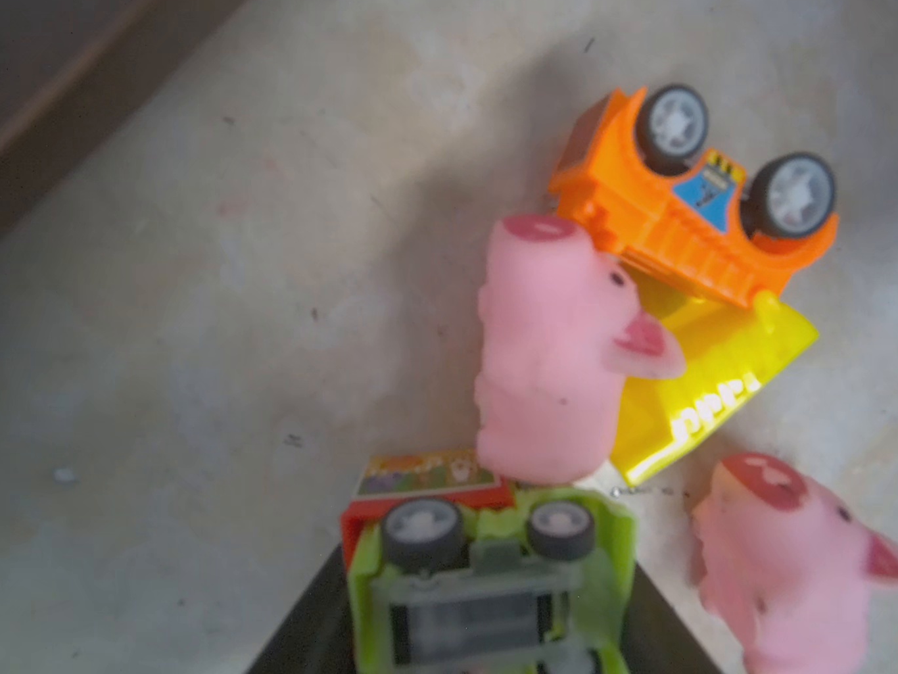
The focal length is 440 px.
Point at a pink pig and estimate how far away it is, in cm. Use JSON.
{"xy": [795, 560], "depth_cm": 8.2}
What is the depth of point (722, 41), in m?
0.09
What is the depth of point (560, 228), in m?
0.07
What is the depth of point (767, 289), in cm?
7.4
